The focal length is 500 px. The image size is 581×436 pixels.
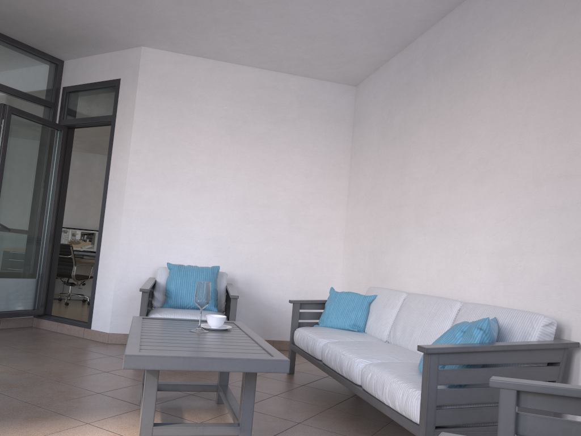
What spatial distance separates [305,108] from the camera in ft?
17.7

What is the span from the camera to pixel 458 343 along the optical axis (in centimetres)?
225

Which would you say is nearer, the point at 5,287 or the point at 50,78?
the point at 5,287

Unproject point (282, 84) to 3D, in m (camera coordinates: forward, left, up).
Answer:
(5.35, 0.08, 1.42)

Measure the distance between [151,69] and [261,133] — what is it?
1.26 m

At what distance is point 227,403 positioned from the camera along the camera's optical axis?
2772 millimetres

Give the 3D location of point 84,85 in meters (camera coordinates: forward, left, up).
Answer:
(5.34, 2.18, 1.41)

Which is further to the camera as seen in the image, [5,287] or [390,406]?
[5,287]

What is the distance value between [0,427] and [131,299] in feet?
7.90

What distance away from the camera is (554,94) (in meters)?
2.72

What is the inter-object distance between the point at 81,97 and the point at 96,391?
11.2ft

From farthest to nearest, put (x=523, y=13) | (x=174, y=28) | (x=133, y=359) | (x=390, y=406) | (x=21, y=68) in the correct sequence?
(x=21, y=68) > (x=174, y=28) > (x=523, y=13) > (x=390, y=406) > (x=133, y=359)

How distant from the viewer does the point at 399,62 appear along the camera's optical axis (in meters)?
4.60

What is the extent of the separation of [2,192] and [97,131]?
9.68 feet

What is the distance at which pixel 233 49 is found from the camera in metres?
4.85

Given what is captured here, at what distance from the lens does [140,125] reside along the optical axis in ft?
16.2

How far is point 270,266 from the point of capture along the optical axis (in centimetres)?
519

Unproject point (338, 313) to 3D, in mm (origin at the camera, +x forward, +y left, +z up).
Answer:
(4001, -381, -760)

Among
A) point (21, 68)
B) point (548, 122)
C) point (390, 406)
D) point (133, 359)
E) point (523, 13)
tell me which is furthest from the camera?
point (21, 68)

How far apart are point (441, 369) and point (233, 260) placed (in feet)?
10.4

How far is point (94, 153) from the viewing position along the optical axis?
30.7 feet

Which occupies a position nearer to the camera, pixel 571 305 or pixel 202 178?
pixel 571 305

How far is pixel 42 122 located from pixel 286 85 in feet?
8.27
